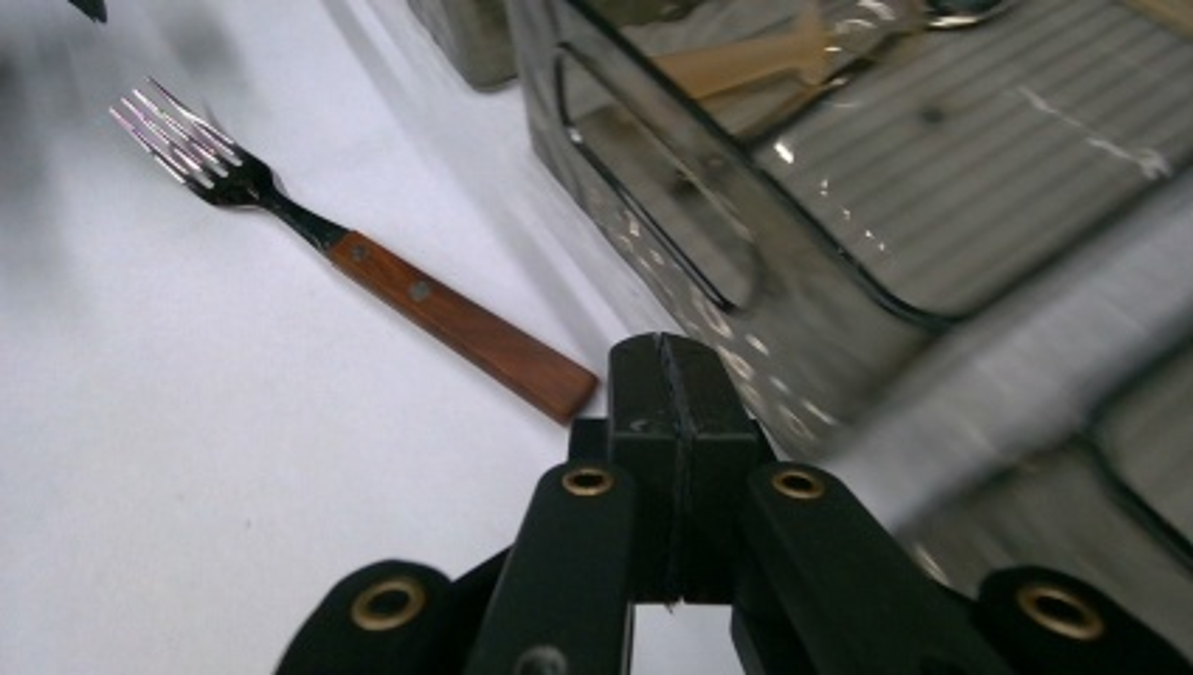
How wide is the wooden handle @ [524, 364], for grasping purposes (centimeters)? approximately 1.3 cm
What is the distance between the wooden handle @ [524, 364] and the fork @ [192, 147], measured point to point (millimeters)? approximately 169 mm
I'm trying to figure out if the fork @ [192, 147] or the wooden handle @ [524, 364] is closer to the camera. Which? the wooden handle
